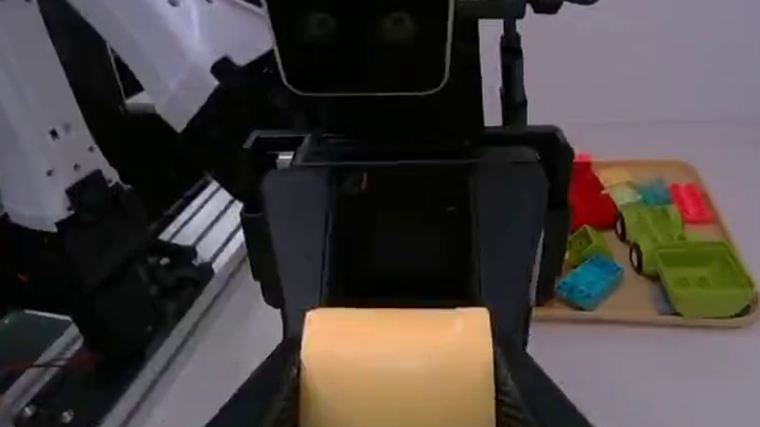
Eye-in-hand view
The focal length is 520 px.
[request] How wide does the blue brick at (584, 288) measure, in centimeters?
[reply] Approx. 3.4 cm.
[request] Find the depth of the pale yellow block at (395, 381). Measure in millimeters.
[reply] Approx. 82 mm.
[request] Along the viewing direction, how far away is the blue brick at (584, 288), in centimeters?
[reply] Approx. 46.7 cm.
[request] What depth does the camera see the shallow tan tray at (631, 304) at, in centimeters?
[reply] Approx. 46.7 cm.
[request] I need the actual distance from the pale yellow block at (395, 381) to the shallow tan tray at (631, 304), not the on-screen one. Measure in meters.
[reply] Approx. 0.446 m.
